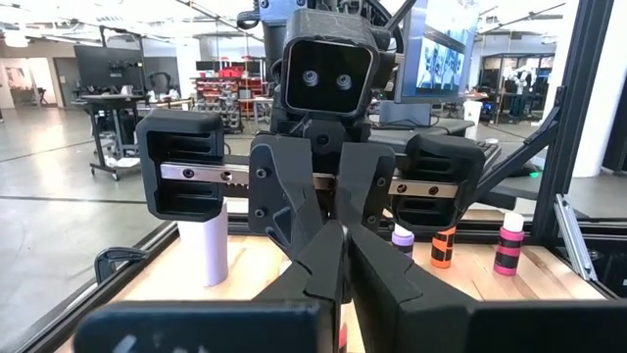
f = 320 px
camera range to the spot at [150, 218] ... 268 centimeters.
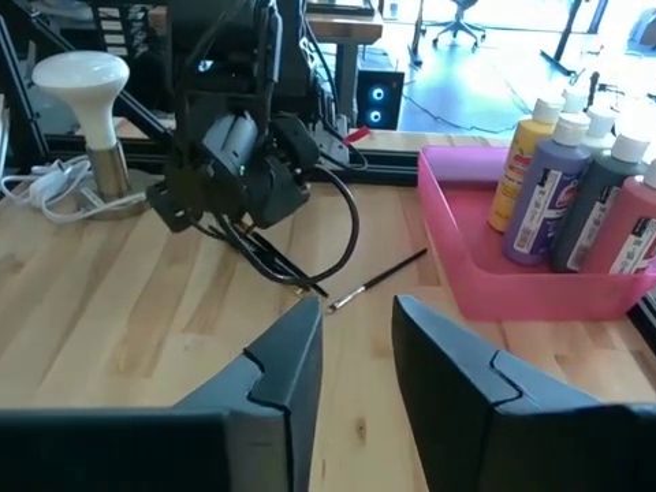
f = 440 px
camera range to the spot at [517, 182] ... 50 centimeters.
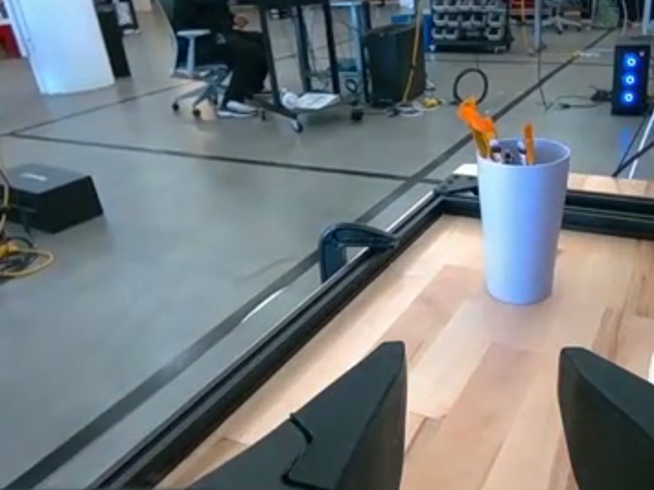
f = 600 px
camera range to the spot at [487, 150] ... 45 centimeters.
